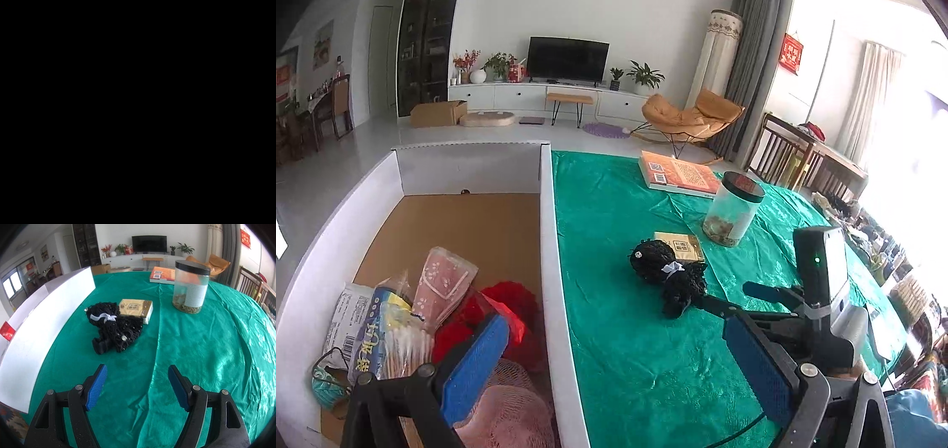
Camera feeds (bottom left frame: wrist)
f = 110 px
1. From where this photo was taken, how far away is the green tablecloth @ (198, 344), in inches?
6.8 in
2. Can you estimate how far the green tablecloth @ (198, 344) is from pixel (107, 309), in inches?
7.1 in
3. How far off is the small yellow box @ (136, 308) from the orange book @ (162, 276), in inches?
9.8 in
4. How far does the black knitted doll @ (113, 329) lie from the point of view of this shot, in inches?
6.7 in
